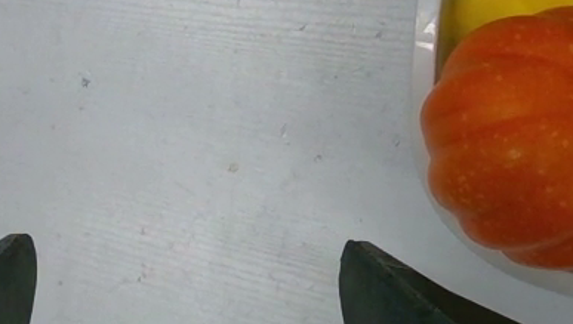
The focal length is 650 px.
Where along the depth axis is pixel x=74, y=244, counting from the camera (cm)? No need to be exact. About 35 cm.
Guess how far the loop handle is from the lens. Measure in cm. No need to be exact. Not visible.
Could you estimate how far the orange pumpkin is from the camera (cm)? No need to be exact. About 19 cm.
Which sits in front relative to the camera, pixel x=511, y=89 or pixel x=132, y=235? Pixel x=511, y=89.
